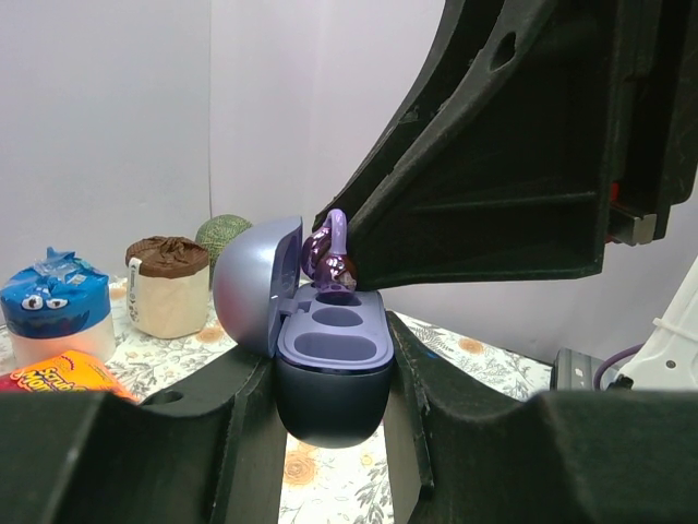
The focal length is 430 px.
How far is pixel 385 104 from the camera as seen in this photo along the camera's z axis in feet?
2.284

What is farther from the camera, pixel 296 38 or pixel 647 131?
pixel 296 38

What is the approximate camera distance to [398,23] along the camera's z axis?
647 mm

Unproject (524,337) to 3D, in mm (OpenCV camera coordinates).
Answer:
(314, 123, 728)

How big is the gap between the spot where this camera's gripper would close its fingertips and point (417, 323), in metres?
0.613

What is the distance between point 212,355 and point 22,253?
326 mm

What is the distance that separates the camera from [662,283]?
1.996 ft

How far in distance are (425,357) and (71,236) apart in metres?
0.745

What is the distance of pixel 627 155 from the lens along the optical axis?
113mm

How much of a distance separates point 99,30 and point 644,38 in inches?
29.56

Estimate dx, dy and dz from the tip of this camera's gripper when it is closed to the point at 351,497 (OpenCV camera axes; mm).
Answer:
(13, 212, 273)

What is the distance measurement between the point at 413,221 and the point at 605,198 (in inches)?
1.98

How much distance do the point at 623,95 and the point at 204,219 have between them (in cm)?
92.2

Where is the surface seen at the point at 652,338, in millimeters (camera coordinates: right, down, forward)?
(280, 65, 379)

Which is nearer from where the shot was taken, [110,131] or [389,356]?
[389,356]

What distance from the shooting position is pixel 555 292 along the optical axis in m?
0.680

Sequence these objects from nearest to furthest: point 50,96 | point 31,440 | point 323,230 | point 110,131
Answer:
point 31,440
point 323,230
point 50,96
point 110,131

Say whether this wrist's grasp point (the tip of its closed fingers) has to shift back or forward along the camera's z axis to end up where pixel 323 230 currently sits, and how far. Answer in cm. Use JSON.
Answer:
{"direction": "back", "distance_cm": 1.8}

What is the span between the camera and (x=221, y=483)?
0.063m

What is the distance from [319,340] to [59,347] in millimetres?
521

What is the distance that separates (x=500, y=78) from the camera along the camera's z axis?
0.329 ft

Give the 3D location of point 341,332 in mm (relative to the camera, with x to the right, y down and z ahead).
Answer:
(0, 16, 101)

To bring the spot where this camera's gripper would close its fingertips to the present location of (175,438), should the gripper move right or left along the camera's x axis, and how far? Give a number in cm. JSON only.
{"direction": "left", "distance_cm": 1.7}

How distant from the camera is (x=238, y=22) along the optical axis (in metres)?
0.768

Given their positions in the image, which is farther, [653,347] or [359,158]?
[359,158]

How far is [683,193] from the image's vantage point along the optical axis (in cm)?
11.1

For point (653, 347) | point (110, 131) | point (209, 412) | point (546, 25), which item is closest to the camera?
point (209, 412)
